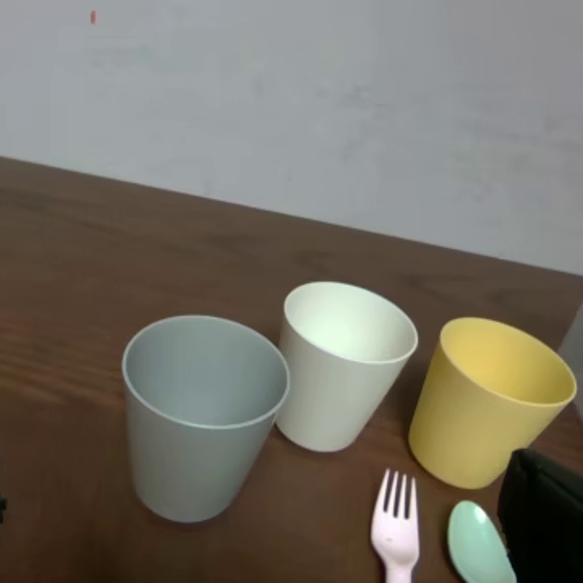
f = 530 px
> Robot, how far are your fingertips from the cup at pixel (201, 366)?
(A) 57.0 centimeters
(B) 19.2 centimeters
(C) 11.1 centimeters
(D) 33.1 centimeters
B
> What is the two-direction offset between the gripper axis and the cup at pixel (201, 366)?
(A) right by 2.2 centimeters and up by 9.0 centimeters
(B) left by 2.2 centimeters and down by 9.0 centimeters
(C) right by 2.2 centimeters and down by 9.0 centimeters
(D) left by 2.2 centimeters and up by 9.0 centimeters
B
